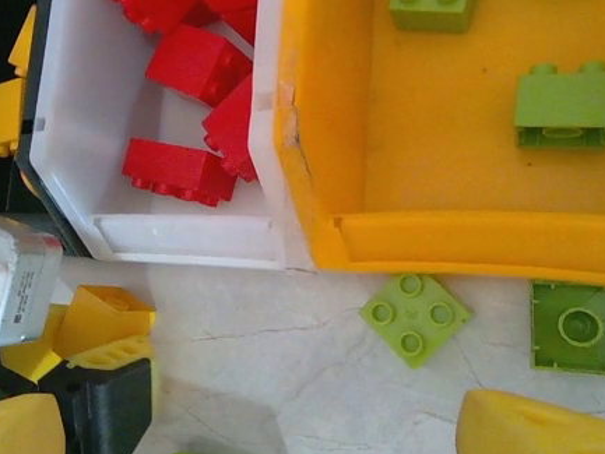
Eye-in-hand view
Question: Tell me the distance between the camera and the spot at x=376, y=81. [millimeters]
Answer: Measured from the camera, the spot at x=376, y=81 is 255 millimetres away.

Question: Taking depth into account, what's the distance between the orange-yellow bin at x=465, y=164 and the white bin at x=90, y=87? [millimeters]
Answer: From the orange-yellow bin at x=465, y=164 to the white bin at x=90, y=87 it is 175 millimetres.

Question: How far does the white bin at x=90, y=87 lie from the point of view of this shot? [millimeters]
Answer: The white bin at x=90, y=87 has a depth from the camera of 253 millimetres.

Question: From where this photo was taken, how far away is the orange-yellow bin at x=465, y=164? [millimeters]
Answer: The camera sees the orange-yellow bin at x=465, y=164 at a depth of 236 millimetres.

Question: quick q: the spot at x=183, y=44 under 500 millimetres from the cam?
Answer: Yep.

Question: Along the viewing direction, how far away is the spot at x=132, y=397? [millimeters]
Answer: Looking through the camera, the spot at x=132, y=397 is about 236 millimetres away.

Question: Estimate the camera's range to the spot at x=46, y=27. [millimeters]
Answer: From where the picture was taken, the spot at x=46, y=27 is about 242 millimetres away.

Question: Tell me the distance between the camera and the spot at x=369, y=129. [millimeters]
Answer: The spot at x=369, y=129 appears at a camera distance of 253 millimetres.

